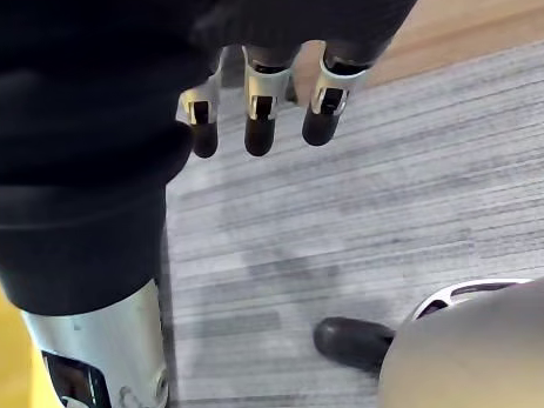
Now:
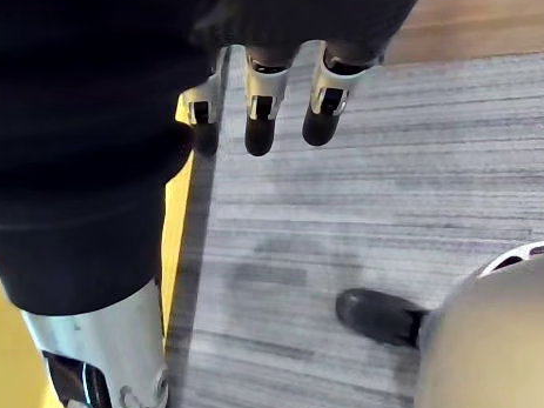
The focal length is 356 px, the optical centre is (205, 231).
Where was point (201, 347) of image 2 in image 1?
out of view
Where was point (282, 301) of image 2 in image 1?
[262, 349]
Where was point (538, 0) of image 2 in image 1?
[419, 28]
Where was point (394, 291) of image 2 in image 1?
[364, 314]
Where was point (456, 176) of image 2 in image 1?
[390, 193]
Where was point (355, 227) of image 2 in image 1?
[313, 259]
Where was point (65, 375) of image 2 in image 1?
on the gripper
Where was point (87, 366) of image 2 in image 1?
on the gripper
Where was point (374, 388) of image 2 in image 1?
out of view
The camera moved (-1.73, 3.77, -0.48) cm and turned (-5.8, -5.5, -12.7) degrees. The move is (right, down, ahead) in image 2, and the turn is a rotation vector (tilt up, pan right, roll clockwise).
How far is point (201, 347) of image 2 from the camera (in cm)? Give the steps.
Match in image 1: out of view, so can't triangulate
Depth by eye: about 61.9 cm
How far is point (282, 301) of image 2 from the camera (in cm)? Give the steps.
Match in image 1: (262, 349)
Lens distortion: small
Without the rotation = (262, 349) rotated by (5.8, 5.5, 12.7) degrees = (272, 325)
Parallax in y = 325 - 301 = 24 px
Pixels from centre = 325 - 231 = 94 px
Depth = (focal length * move down - pixels from centre * move ahead) / parallax = (356 * 3.77 - 94 * (-0.48)) / 24 = (1342.12 - (-45.12)) / 24 = 1387.24 / 24 = 57.8 cm
